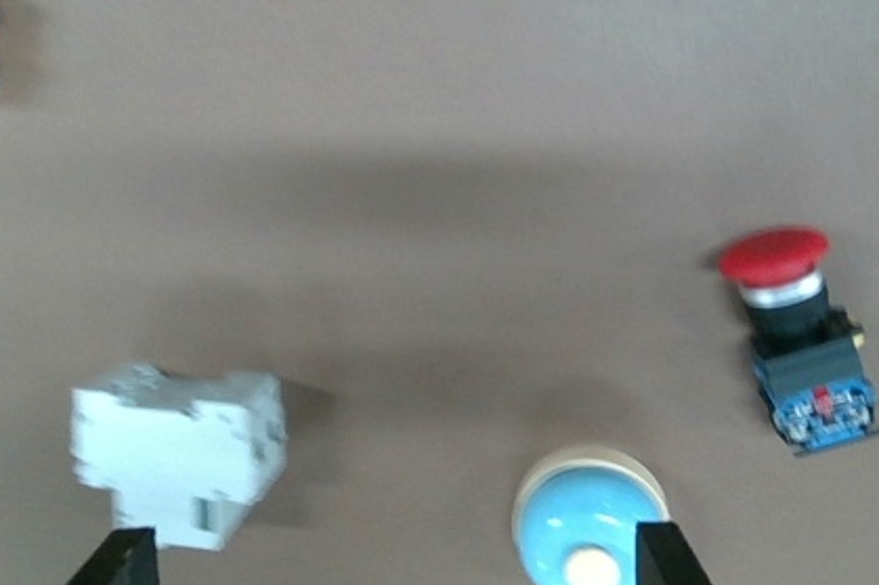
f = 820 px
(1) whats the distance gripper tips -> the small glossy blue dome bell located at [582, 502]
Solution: Close to 169 mm.
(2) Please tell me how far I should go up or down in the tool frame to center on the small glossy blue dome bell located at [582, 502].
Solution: Go 59 mm down.
